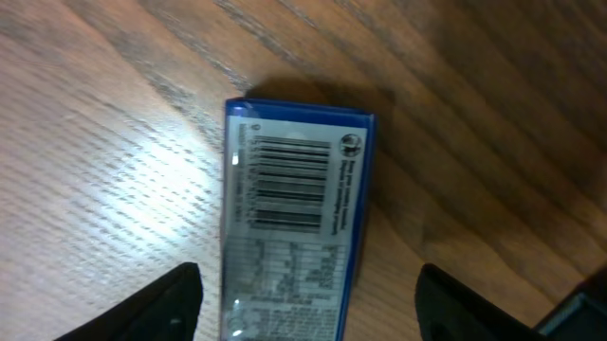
<question>Estimate depth: the point at <193, 224>. Measure in mm. Digits only.</question>
<answer>107</answer>
<question>What is the direct line distance between the point at <499, 279> and the point at <520, 151> (mm)? Digits only.</question>
<answer>50</answer>
<question>quick q: the point at <499, 279> under 50 millimeters from the cam?</question>
<answer>no</answer>
<question>Range to the point at <552, 60> (mm)? Digits only.</question>
<answer>93</answer>
<question>distance from the point at <552, 60> to the point at <87, 74> (mm)? Digits only.</question>
<answer>142</answer>
